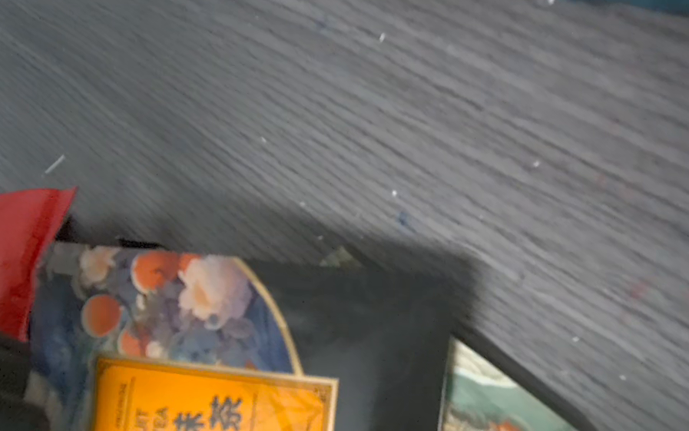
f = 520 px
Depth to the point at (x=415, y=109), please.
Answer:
4.7 inches
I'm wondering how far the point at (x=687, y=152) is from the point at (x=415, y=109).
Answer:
2.3 inches
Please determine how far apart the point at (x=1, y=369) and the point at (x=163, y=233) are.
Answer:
1.8 inches
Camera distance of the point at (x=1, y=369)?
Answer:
4.6 inches
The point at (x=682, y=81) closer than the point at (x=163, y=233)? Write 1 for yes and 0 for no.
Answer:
1
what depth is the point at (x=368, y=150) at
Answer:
4.9 inches
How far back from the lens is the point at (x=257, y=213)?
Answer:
5.4 inches
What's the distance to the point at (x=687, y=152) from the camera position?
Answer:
3.5 inches
